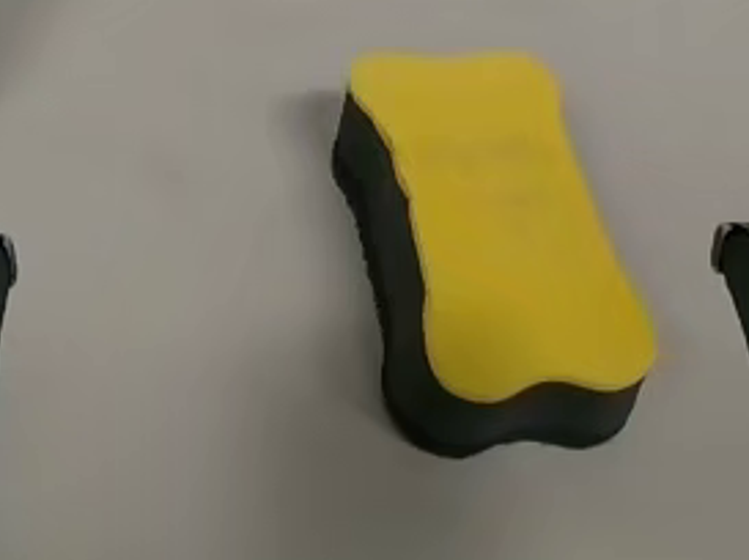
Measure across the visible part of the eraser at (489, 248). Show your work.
True size ≈ 3.7 cm
Edge pixels: (367, 276), (606, 222)
Size in the image = √((606 − 367)² + (276 − 222)²) = 245 px
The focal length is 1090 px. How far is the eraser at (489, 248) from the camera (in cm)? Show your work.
Distance from the camera = focal length × true size ÷ size in the image = 1090 × 3.7 ÷ 245 = 16.5 cm
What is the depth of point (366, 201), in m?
0.181
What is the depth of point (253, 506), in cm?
15.5
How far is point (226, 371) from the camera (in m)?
0.168
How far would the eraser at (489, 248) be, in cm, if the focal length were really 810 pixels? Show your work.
Distance from the camera = focal length × true size ÷ size in the image = 810 × 3.7 ÷ 245 = 12.2 cm
